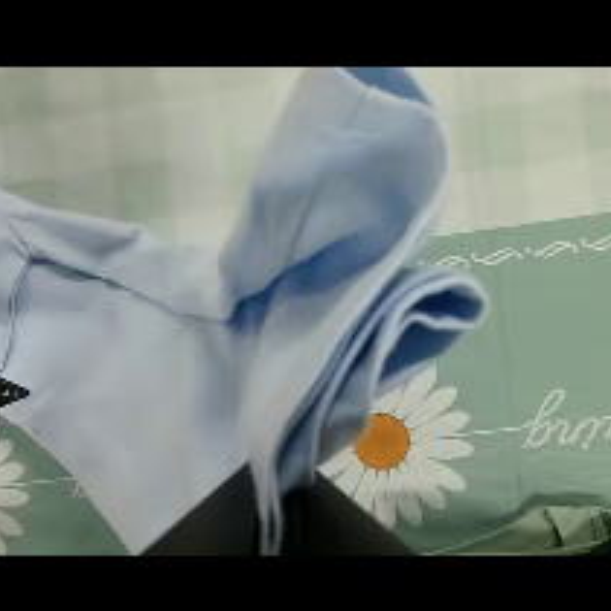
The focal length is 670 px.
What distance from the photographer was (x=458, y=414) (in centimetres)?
46.3

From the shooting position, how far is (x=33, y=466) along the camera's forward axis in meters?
0.47

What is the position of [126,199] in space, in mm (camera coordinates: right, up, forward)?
(-129, 76, 479)

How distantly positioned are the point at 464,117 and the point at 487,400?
0.638 feet

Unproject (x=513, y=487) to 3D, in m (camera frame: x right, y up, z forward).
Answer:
(0.142, -0.125, 0.458)

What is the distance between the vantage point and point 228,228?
47.4 centimetres

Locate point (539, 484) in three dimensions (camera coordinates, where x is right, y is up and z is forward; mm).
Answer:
(159, -122, 458)

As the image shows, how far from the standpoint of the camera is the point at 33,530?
18.56 inches

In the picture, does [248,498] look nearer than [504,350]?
Yes

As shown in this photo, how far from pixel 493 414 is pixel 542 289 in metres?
0.09

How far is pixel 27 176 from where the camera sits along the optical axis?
48.1 cm

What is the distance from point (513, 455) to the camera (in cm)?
46.0

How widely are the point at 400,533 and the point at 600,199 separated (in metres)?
0.27

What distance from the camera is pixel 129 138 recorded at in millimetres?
480

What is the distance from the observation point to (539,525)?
17.91 inches

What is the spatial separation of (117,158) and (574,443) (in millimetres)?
375

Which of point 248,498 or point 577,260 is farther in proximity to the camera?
point 577,260

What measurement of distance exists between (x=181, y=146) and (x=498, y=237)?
230 millimetres

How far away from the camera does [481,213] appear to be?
1.543 feet

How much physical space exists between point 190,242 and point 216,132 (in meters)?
0.08
